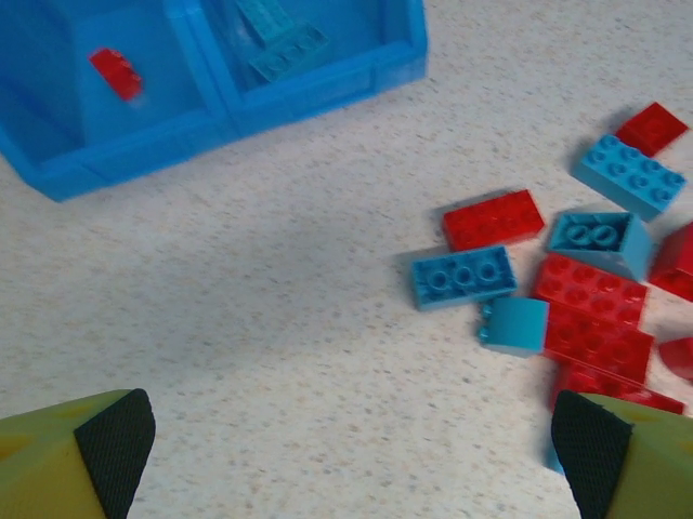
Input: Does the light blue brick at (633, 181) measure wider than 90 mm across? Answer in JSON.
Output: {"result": false}
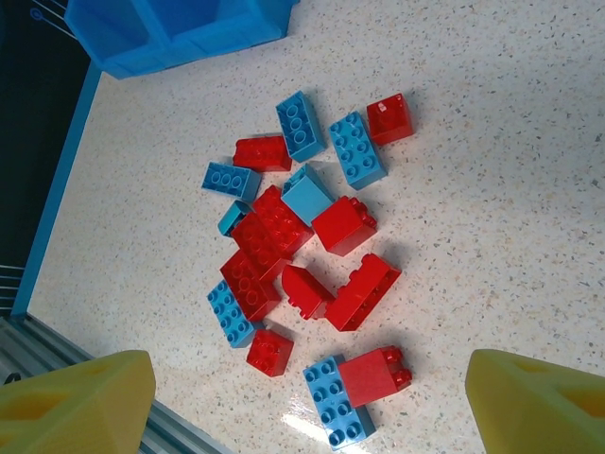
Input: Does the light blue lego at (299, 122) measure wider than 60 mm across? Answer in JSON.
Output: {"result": false}
